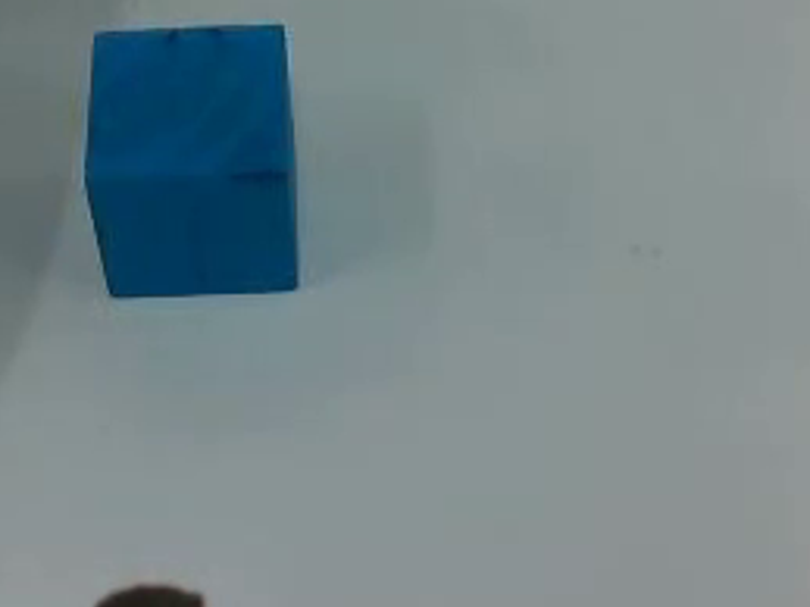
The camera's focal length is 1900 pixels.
The blue cube seen at x=192, y=111 has a width of 4.9 cm.
Relative to the camera, the blue cube seen at x=192, y=111 sits at a depth of 46.1 cm.
